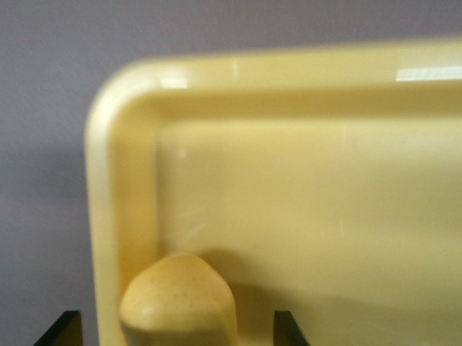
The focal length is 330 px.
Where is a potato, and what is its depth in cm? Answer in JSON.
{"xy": [177, 328], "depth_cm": 14.3}
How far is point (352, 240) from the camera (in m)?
0.16
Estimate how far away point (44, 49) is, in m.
0.19
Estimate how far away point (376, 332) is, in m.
0.17
